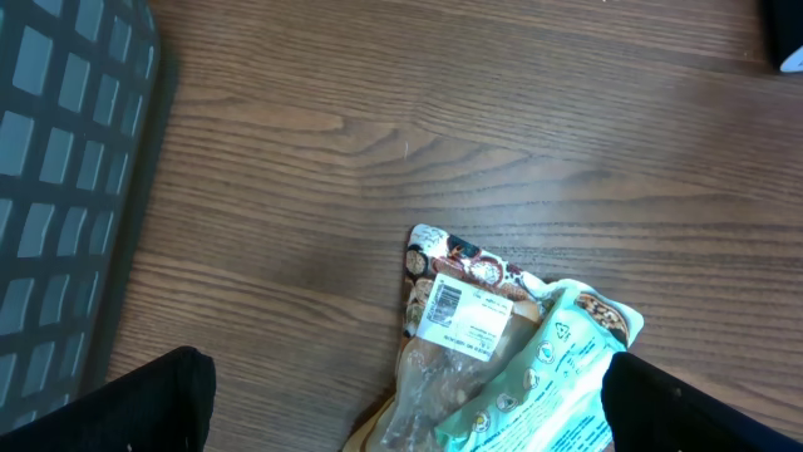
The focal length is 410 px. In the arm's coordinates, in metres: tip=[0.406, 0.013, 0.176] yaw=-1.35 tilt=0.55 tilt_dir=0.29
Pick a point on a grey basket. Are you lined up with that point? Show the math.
Grey basket: pixel (79, 44)
Spot straight below the gripper: (412, 306)
Error right in the picture ≈ -0.156 m
Error up in the picture ≈ 0.125 m
Picture right, in the arm's axes = (cos(yaw), sin(yaw)) = (cos(-1.35), sin(-1.35)) = (0.219, -0.976)
Picture up, in the arm's axes = (-sin(yaw), cos(yaw)) = (0.976, 0.219)
Move = error right * picture right + error up * picture up = -0.156 * (0.219, -0.976) + 0.125 * (0.976, 0.219) = (0.088, 0.180) m
Goal = tip + move = (0.406, 0.013) + (0.088, 0.180) = (0.494, 0.193) m
Distance to move = sqrt(0.088^2 + 0.180^2) = 0.200 m
Lined up (within 0.02 m)? 0.200 >= 0.02, so no
